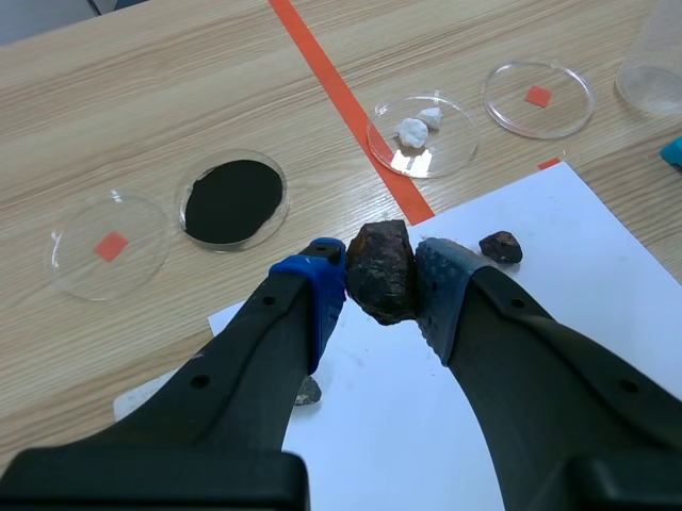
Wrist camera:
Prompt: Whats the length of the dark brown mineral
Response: Around 3.4 cm

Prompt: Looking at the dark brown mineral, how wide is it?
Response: Around 2.3 cm

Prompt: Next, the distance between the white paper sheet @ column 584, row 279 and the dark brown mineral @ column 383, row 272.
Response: Around 21.8 cm

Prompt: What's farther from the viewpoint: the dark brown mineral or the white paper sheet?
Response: The white paper sheet

